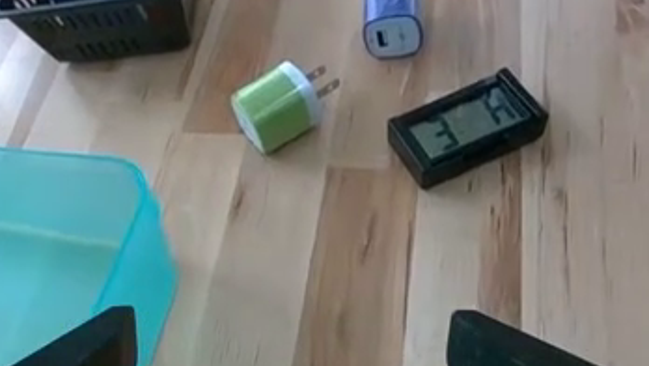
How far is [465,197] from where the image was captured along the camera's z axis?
28.4cm

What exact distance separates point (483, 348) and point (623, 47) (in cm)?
27.1

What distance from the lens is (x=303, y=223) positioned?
286mm

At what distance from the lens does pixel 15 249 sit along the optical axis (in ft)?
0.974

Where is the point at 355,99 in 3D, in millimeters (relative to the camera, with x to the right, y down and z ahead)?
(15, -42, 325)

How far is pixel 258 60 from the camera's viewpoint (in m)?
0.350

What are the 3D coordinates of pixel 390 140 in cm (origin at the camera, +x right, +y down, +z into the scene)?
(3.0, -1.9, 29.7)

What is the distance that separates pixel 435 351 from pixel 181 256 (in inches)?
4.87

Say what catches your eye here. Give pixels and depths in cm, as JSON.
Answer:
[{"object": "green plug", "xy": [276, 103], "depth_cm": 29.3}, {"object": "black clock", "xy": [467, 126], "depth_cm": 29.1}]

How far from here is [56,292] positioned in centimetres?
28.0

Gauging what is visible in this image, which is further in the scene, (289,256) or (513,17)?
(513,17)

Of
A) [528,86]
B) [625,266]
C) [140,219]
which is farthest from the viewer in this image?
[528,86]

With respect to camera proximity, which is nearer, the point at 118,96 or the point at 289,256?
the point at 289,256

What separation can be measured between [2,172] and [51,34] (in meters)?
0.116

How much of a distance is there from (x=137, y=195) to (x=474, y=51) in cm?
19.1

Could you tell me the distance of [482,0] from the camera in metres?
0.353

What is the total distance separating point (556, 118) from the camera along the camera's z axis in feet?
0.993

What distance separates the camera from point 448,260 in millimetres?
267
